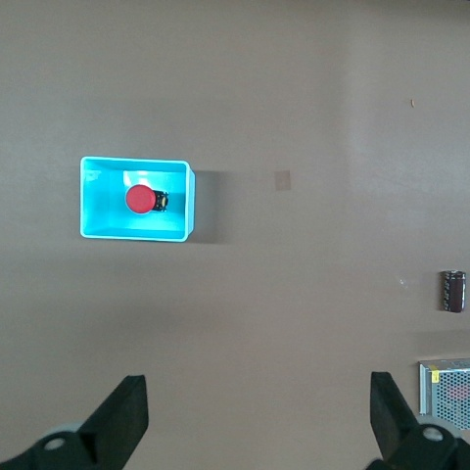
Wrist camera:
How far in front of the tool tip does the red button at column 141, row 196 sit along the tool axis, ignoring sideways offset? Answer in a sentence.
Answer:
Along where the gripper points, the separation between its tips and the red button at column 141, row 196 is 0.343 m.
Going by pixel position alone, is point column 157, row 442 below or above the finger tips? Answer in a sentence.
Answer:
Point column 157, row 442 appears below the finger tips in the photo.
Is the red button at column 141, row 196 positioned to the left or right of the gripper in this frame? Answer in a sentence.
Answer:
With the gripper as reference, the red button at column 141, row 196 sits to the left.
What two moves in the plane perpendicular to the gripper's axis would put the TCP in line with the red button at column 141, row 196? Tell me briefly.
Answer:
Move 0.179 m left and 0.089 m up.
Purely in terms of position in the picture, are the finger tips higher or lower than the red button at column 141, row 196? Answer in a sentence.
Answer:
In the picture, the finger tips appear lower than the red button at column 141, row 196.
